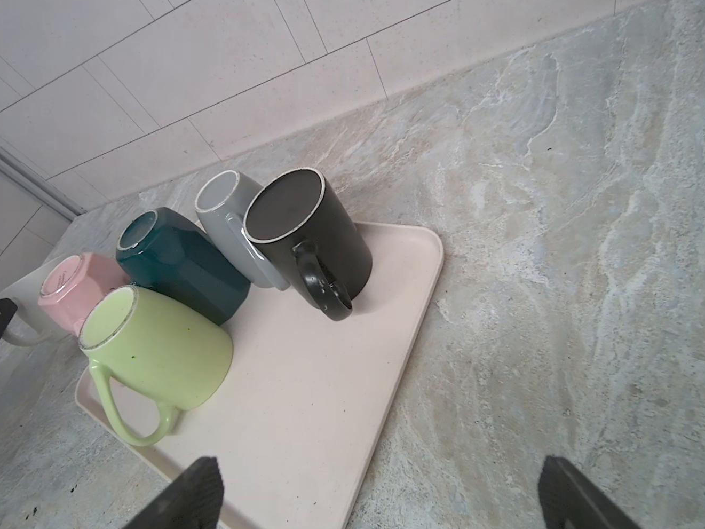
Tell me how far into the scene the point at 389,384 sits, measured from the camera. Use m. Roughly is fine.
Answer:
0.28
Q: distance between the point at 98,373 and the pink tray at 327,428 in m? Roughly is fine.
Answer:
0.19
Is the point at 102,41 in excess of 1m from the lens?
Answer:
Nope.
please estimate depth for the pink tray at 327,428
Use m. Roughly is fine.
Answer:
0.28
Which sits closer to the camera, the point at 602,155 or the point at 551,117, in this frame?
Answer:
point at 602,155
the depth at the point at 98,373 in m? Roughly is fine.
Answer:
0.30
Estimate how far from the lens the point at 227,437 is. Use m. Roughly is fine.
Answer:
0.32
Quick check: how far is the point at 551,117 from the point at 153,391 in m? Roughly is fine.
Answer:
0.46
